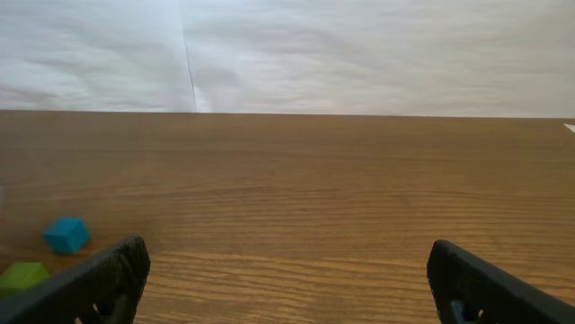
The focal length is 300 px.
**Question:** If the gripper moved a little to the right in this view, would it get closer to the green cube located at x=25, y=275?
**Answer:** No

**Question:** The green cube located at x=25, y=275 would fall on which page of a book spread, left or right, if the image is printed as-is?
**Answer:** Left

